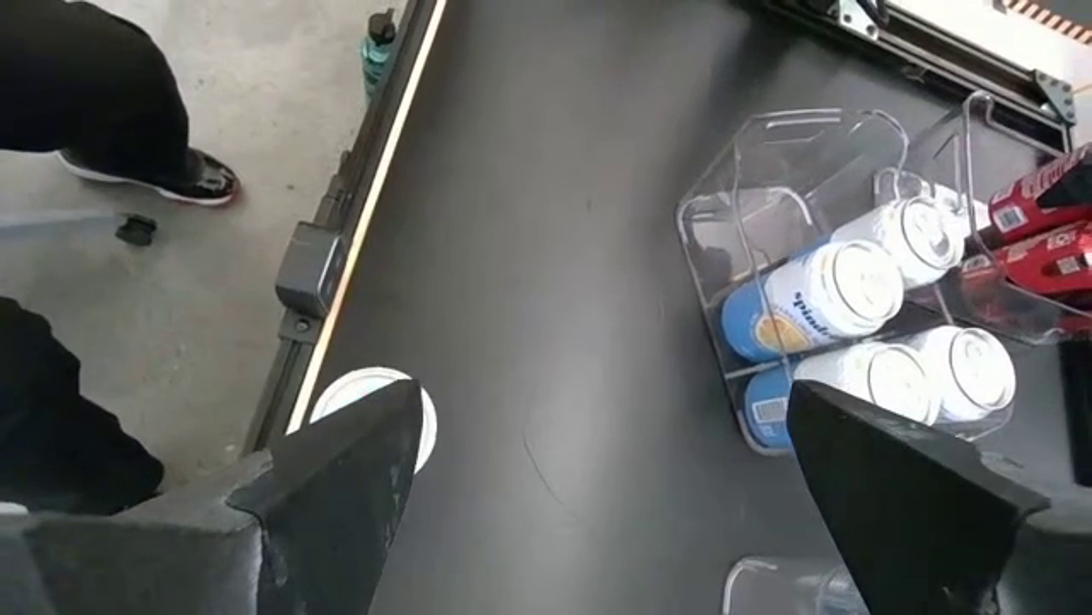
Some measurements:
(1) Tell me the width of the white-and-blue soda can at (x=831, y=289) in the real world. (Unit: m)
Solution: About 0.064 meters across.
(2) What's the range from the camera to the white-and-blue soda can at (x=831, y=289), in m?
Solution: Estimated at 0.353 meters.
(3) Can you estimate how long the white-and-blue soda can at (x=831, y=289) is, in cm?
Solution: 12.7 centimeters or so.
